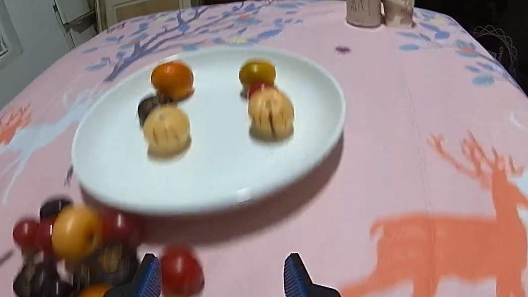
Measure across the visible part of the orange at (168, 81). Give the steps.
Real size ≈ 4.7 cm
Edge pixels: (150, 81), (193, 81)
Size in the image = 193 − 150 = 43 px
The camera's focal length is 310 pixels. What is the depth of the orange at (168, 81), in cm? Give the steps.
Distance from the camera = focal length × real size ÷ size in the image = 310 × 4.7 ÷ 43 = 33.9 cm
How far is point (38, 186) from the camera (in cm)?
29.4
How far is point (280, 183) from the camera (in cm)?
19.4
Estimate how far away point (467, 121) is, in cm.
24.9
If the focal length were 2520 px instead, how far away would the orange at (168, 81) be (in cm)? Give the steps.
Distance from the camera = focal length × real size ÷ size in the image = 2520 × 4.7 ÷ 43 = 275.4 cm
